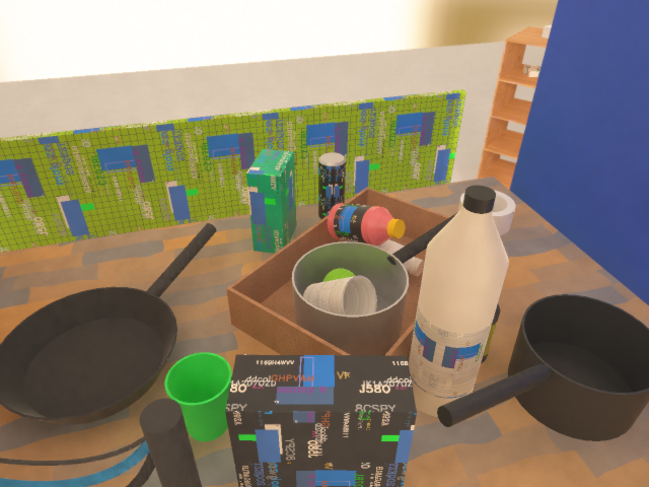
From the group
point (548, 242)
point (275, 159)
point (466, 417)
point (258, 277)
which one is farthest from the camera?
point (548, 242)

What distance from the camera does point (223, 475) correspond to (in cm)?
58.5

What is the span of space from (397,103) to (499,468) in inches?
34.08

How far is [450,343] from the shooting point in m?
0.57

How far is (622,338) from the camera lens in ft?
2.26

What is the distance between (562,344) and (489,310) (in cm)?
27.7

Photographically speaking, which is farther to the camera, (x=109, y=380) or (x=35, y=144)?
(x=35, y=144)

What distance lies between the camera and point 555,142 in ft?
3.48

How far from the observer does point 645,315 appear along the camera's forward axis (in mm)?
806

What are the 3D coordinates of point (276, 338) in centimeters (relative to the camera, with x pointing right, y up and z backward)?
(-6.9, -13.6, -71.9)

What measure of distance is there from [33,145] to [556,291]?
1042mm

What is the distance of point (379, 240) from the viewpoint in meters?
0.81

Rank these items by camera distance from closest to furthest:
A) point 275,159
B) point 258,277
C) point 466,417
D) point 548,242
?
point 466,417 → point 258,277 → point 275,159 → point 548,242

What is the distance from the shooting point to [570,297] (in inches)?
27.63

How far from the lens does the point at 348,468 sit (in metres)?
0.45

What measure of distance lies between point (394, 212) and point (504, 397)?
47.7 centimetres

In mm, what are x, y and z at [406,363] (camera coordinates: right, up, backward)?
(72, -106, -442)

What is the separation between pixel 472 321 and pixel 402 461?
0.18 metres

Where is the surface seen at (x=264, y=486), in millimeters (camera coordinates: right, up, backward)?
(-57, -228, -469)

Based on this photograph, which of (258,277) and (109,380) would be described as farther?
(258,277)

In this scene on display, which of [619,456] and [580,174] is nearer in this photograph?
[619,456]

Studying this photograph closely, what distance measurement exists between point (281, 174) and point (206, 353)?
344mm

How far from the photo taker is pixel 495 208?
1.03 meters
